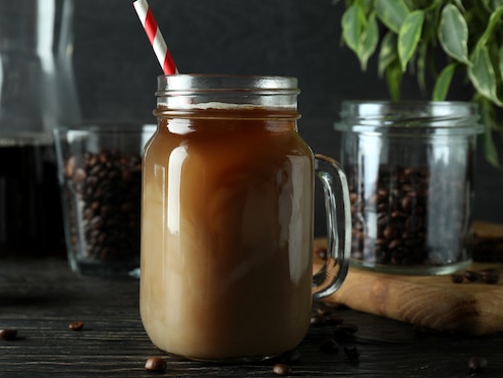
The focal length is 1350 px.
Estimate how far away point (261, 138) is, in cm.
64.6
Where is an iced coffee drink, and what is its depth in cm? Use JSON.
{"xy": [226, 227], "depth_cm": 63.6}
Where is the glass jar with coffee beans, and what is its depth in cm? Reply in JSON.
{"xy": [410, 184], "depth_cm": 78.2}
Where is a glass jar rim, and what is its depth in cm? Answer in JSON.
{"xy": [409, 117], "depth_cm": 78.2}
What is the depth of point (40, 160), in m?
0.882
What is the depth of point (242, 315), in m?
0.640
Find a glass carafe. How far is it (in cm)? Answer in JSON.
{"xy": [18, 108], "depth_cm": 87.9}
